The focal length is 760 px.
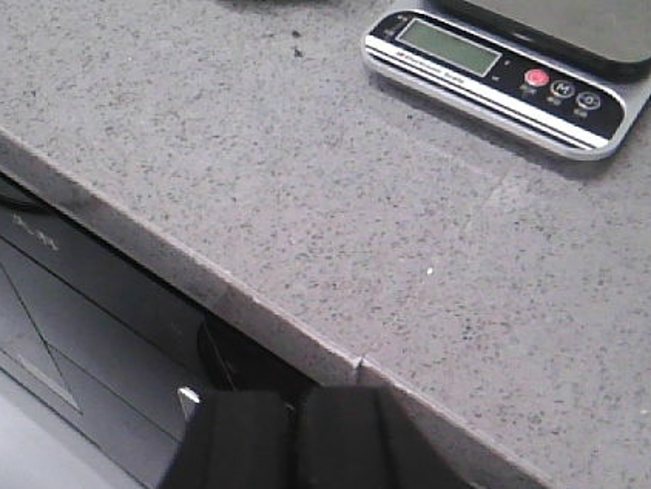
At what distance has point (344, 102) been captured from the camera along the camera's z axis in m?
0.426

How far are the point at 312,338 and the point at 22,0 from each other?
0.297 metres

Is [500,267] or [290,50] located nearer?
[500,267]

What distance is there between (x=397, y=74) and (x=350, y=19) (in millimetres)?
78

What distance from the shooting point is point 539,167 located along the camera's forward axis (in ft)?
1.323

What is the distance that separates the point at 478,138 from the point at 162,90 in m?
0.177

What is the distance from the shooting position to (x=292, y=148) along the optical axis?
1.326 ft

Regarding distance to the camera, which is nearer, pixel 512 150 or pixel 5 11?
pixel 512 150

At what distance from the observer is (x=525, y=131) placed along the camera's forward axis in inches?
15.36

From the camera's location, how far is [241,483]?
86mm

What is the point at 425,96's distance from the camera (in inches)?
16.79

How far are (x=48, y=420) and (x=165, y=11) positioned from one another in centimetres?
92.8

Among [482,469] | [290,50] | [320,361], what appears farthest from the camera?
[290,50]

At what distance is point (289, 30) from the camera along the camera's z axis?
1.513ft

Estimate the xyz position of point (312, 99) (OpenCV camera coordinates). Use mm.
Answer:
(-7, -82, 427)

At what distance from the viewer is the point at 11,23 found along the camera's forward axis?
45.5 cm

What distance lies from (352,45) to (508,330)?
20.2 centimetres

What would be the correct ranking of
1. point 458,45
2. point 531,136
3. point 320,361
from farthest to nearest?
point 458,45, point 531,136, point 320,361

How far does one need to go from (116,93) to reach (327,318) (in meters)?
0.186

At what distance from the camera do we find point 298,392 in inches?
15.71

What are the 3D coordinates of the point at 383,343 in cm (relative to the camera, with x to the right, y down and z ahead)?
(2.5, 4.4, 33.9)

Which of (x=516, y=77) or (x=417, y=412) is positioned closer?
(x=417, y=412)

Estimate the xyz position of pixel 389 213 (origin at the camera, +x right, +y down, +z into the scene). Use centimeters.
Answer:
(3.2, -1.5, 38.1)
